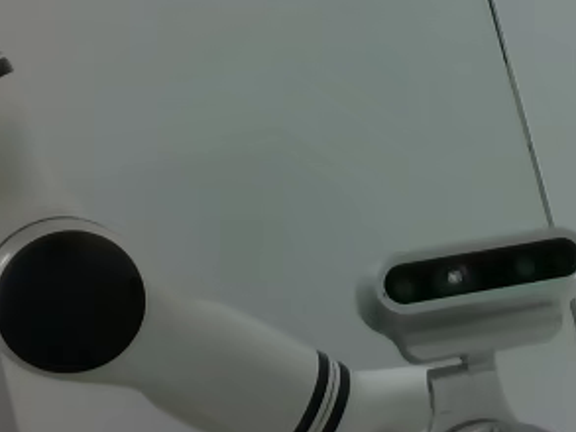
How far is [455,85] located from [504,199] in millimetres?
91

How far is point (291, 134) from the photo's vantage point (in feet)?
2.833

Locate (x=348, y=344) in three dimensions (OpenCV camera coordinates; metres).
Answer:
(0.044, 0.093, 0.863)

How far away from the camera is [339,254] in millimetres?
863

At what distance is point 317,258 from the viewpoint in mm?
864

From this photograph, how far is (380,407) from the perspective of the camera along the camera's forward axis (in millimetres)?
595

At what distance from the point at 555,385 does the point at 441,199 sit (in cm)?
15.9

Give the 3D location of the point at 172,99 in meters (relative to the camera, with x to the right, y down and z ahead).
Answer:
(-0.083, -0.085, 0.869)

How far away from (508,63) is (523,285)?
0.352 metres

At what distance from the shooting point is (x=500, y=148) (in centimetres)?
85.3

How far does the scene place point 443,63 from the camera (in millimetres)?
854

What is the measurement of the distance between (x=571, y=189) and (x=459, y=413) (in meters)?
0.350

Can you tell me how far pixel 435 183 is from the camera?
857 millimetres

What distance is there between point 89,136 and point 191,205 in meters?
0.088

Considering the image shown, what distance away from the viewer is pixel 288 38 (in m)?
0.862

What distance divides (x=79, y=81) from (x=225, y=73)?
0.103m

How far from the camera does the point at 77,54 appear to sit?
87.3 cm

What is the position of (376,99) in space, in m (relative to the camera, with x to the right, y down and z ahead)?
(0.064, -0.085, 0.859)
